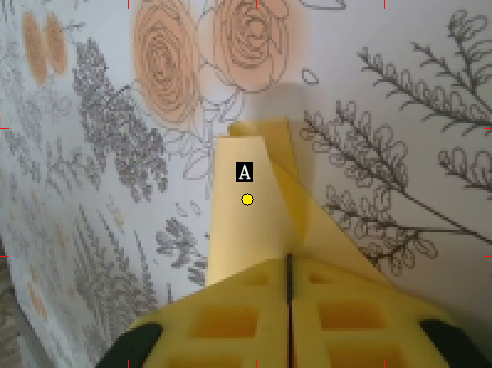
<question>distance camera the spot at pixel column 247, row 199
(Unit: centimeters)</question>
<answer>9.0 cm</answer>
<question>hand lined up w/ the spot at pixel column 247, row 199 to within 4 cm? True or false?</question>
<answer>true</answer>
